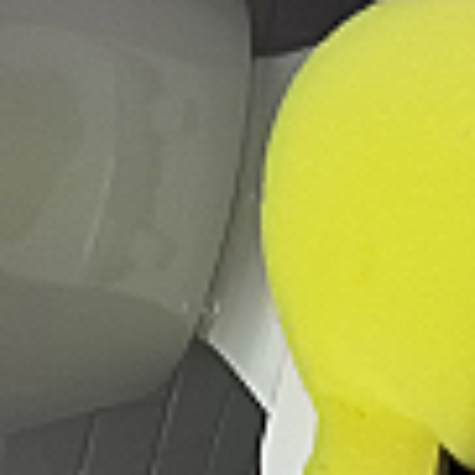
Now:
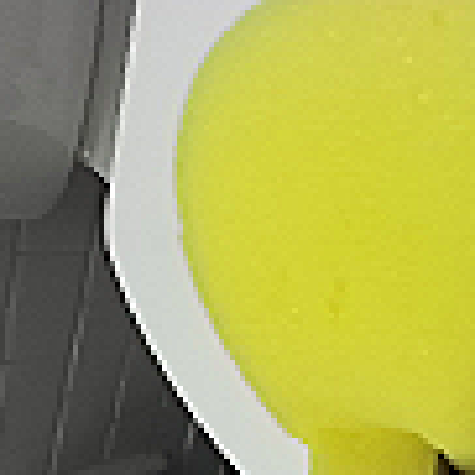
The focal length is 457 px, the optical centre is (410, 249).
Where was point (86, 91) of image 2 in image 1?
[217, 263]
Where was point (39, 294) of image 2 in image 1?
[118, 451]
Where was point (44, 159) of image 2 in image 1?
[166, 341]
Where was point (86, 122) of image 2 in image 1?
[212, 296]
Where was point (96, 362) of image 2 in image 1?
out of view
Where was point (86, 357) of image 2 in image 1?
out of view
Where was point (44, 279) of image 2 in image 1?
[126, 433]
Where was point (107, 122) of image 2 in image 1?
[238, 298]
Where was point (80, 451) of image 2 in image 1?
out of view
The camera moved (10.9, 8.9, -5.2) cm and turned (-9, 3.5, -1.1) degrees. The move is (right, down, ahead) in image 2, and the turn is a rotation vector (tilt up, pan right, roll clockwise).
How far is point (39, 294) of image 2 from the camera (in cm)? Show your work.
In image 1: (118, 451)
Lens distortion: small
With the camera's turn undone = (118, 451) rotated by (9, -3.5, 1.1) degrees = (91, 371)
Shift in y = 371 - 294 = 77 px
Pixels from centre = 371 - 249 = 122 px
Depth = (focal length * move down - pixels from centre * move ahead) / shift = (457 * 8.9 - 122 * (-5.2)) / 77 = (4067.3 - (-634.4)) / 77 = 4701.7 / 77 = 61.1 cm
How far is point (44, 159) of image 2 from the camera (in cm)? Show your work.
In image 1: (166, 341)
Lens distortion: small
With the camera's turn undone = (166, 341) rotated by (9, -3.5, 1.1) degrees = (133, 265)
Shift in y = 265 - 159 = 106 px
Pixels from centre = 265 - 249 = 16 px
Depth = (focal length * move down - pixels from centre * move ahead) / shift = (457 * 8.9 - 16 * (-5.2)) / 106 = (4067.3 - (-83.2)) / 106 = 4150.5 / 106 = 39.2 cm
